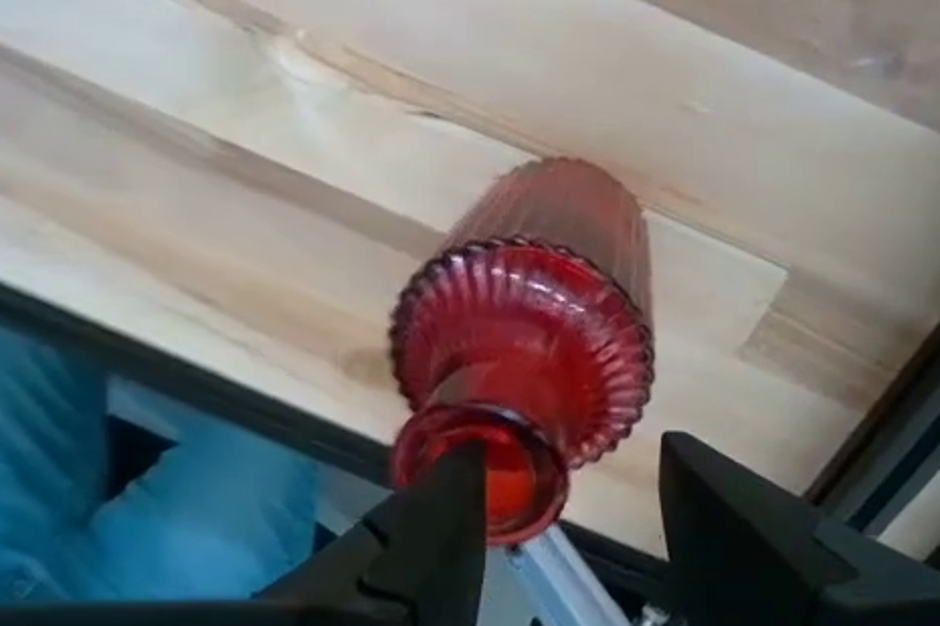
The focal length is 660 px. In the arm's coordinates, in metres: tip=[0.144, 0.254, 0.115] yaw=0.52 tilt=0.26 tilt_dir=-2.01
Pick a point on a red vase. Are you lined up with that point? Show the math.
Red vase: at (524, 309)
Spot straight below the gripper: (584, 415)
Offset right in the picture ~ -0.016 m
Offset up in the picture ~ 0.010 m
Picture right, in the arm's axes = (cos(yaw), sin(yaw)) = (cos(0.52), sin(0.52)) = (0.868, 0.497)
Picture up, in the arm's axes = (-sin(yaw), cos(yaw)) = (-0.497, 0.868)
Move = offset right * picture right + offset up * picture up = -0.016 * (0.868, 0.497) + 0.010 * (-0.497, 0.868) = (-0.019, 0.001) m
New position = tip + move = (0.144, 0.254) + (-0.019, 0.001) = (0.125, 0.255) m
Length of the move = sqrt((-0.019)**2 + 0.001**2) = 0.019 m
Lined up (within 0.02 m)? 0.019 < 0.02, so yes
